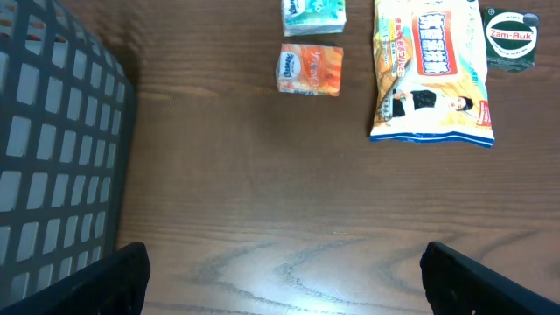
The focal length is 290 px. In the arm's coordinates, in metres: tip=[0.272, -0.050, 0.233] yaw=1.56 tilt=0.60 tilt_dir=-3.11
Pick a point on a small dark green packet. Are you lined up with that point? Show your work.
Small dark green packet: at (510, 25)
Spot straight below the gripper: (287, 215)
Gap right in the image ≈ 0.254 m
Gap up in the image ≈ 0.219 m
Image right, in the arm's axes = (cos(yaw), sin(yaw)) = (cos(1.56), sin(1.56)) = (0.011, 1.000)
Image up, in the arm's axes = (-sin(yaw), cos(yaw)) = (-1.000, 0.011)
Move = gap right × image right + gap up × image up = 0.254 × (0.011, 1.000) + 0.219 × (-1.000, 0.011) = (-0.216, 0.256) m
Goal = tip + move = (0.272, -0.050) + (-0.216, 0.256) = (0.056, 0.206) m
Distance to move = √((-0.216)² + 0.256²) = 0.335 m
Lined up (within 0.02 m)? 0.335 ≥ 0.02, so no
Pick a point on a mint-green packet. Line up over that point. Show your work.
Mint-green packet: at (311, 17)
Spot straight below the gripper: (287, 215)
Gap right in the image ≈ 0.027 m
Gap up in the image ≈ 0.229 m
Image right, in the arm's axes = (cos(yaw), sin(yaw)) = (cos(1.56), sin(1.56)) = (0.011, 1.000)
Image up, in the arm's axes = (-sin(yaw), cos(yaw)) = (-1.000, 0.011)
Move = gap right × image right + gap up × image up = 0.027 × (0.011, 1.000) + 0.229 × (-1.000, 0.011) = (-0.229, 0.030) m
Goal = tip + move = (0.272, -0.050) + (-0.229, 0.030) = (0.043, -0.020) m
Distance to move = √((-0.229)² + 0.030²) = 0.231 m
Lined up before moving (within 0.02 m)? 0.231 ≥ 0.02, so no
